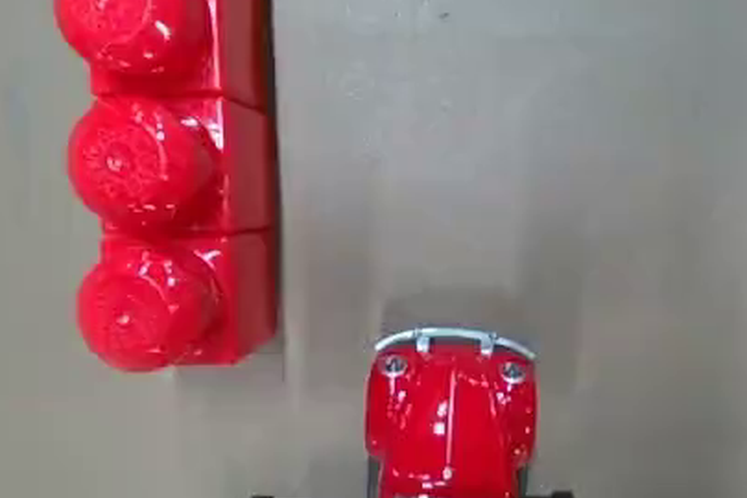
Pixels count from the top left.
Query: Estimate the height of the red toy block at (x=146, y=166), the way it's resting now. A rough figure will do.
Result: 5 centimetres
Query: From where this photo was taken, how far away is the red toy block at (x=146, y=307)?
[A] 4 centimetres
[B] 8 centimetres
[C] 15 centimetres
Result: C
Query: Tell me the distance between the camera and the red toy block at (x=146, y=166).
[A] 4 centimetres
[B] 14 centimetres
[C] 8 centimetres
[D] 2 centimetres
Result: B
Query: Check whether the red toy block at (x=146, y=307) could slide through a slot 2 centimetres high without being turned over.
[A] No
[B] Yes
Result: A
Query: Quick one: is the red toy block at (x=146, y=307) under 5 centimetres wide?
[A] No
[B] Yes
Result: B
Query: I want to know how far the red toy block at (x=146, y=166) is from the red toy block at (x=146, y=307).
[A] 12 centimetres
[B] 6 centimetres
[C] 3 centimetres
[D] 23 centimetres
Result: C
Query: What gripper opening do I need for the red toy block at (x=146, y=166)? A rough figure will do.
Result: 3 centimetres
